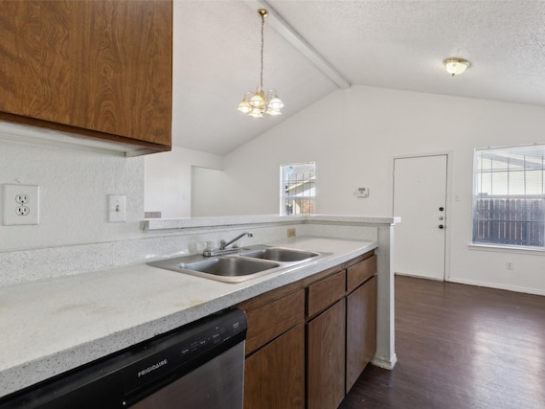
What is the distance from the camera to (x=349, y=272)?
176 centimetres

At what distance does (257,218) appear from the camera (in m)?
2.07

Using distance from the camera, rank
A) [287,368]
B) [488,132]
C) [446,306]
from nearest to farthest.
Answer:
[287,368] → [446,306] → [488,132]

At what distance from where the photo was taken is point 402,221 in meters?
4.95

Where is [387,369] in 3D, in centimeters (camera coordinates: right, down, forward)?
(83, 119, 217)

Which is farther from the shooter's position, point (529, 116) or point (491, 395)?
point (529, 116)

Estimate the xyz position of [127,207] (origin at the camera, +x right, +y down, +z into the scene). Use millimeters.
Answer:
(-616, 12, 1312)

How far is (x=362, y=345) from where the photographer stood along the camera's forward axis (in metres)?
1.96

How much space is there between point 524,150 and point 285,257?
13.3ft

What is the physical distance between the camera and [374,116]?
520 cm

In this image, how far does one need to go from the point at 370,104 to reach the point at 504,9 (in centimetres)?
326

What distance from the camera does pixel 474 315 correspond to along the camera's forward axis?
10.3 feet

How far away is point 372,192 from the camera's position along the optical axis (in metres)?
5.24

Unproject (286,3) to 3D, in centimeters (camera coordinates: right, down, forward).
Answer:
(15, -206, 311)

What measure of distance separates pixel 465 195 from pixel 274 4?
11.9 feet

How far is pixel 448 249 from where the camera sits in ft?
14.8

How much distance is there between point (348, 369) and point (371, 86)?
473 cm

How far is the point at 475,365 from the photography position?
7.19 feet

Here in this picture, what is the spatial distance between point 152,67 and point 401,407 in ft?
7.07

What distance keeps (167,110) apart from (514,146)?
4.71m

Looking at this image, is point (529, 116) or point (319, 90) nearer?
point (529, 116)

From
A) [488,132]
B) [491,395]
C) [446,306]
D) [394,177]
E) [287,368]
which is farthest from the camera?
[394,177]

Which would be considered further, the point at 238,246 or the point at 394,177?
the point at 394,177
